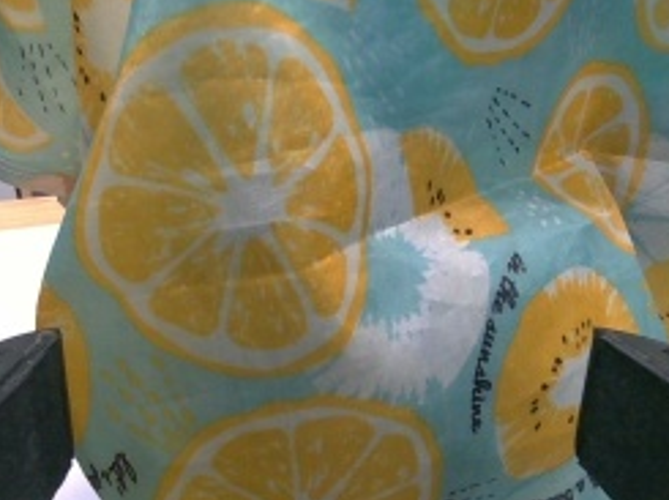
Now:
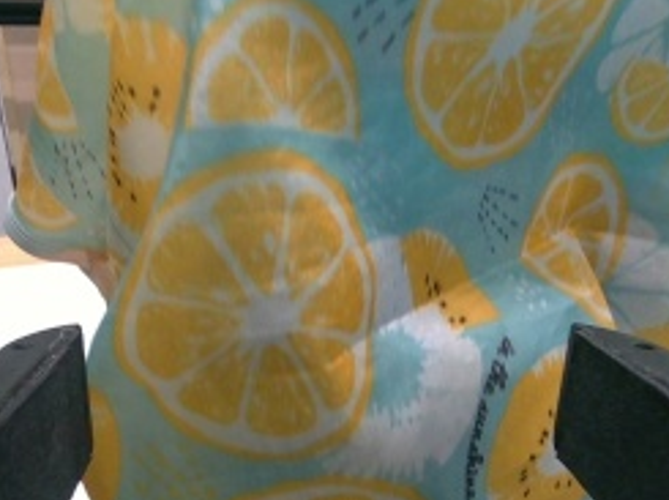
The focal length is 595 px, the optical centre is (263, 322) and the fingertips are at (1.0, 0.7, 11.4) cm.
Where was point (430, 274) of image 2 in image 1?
[432, 180]
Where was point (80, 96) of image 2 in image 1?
out of view
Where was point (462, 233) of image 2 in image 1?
[469, 139]
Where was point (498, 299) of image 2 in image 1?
[508, 213]
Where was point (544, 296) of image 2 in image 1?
[559, 214]
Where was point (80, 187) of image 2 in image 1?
[50, 98]
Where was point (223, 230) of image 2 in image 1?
[195, 97]
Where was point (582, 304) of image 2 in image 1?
[600, 225]
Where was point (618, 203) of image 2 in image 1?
[639, 122]
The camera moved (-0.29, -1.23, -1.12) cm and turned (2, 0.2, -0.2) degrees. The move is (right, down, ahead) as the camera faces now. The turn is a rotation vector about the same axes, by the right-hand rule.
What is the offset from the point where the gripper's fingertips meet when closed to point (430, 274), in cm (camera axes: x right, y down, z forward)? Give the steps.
Match in image 1: (432, 180)
Lens distortion: small
Corrected for the turn = (432, 180) rotated by (-2, -0.2, 0.2) degrees = (429, 202)
Shift in y = 202 - 274 = -72 px
Pixels from centre = 202 - 322 = -120 px
Depth = (focal length * move down - pixels from centre * move ahead) / shift = (595 * (-1.23) - (-120) * (-1.12)) / (-72) = (-731.85 - 134.4) / (-72) = -866.25 / (-72) = 12.0 cm
Right of the camera = (x - centre x) * depth / focal length = (430 - 263) * 12.0 / 595 = 3.4 cm
Down from the camera = (y - centre y) * depth / focal length = (274 - 322) * 12.0 / 595 = -1.0 cm
Offset = (right, down, depth) - fingertips = (3.4, -1.0, 12.0) - (1.0, 0.7, 11.4) = (2.4, -1.7, 0.6) cm
If I closed now, would that point be between the fingertips? maybe
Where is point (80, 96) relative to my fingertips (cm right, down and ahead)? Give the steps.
Match in image 1: out of view, so can't triangulate
Estimated depth ≈ 12.4 cm
Right of the camera = (x - centre x) * depth / focal length = (80 - 263) * 12.4 / 595 = -3.8 cm
Down from the camera = (y - centre y) * depth / focal length = (96 - 322) * 12.4 / 595 = -4.7 cm
Offset = (right, down, depth) - fingertips = (-3.8, -4.7, 12.4) - (1.0, 0.7, 11.4) = (-4.8, -5.4, 1.0) cm
If I closed now, would that point be between the fingertips? no
